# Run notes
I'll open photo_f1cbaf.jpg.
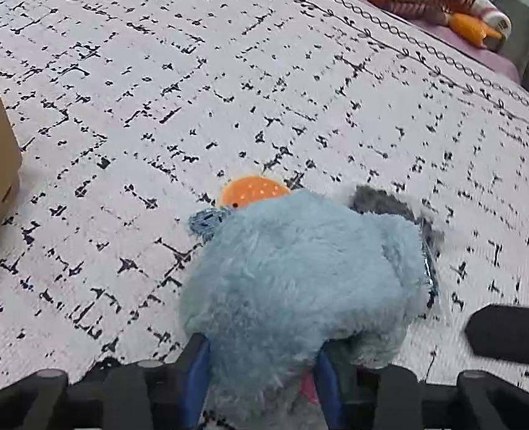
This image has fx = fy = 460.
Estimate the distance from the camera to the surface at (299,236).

~6.1 inches

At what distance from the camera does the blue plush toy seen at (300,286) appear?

~5.4 inches

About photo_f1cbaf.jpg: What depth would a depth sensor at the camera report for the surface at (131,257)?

~9.3 inches

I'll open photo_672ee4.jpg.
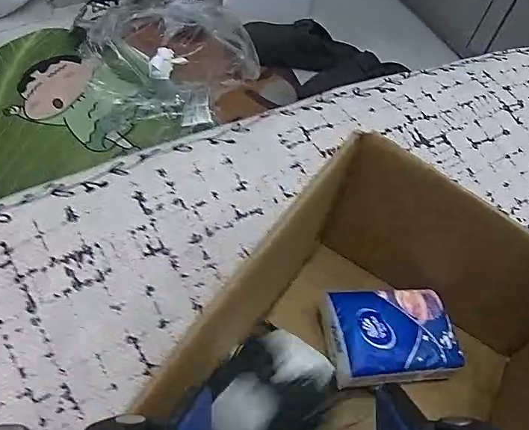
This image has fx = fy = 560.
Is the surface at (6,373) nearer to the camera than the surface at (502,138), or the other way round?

the surface at (6,373)

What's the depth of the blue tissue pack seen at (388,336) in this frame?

~11.0 inches

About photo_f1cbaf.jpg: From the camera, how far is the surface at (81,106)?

~12.0 inches

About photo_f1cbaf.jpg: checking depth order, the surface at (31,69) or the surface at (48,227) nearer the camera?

the surface at (48,227)

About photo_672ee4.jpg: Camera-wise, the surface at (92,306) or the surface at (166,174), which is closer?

the surface at (92,306)

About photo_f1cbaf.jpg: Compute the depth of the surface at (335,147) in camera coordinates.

~12.3 inches

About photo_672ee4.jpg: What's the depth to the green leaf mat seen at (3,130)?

~36.6 inches

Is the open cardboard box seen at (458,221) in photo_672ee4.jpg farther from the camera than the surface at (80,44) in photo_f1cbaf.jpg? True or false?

false

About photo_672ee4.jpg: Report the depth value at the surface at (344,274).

~13.1 inches

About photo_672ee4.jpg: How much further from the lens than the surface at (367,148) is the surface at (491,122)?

~6.3 inches

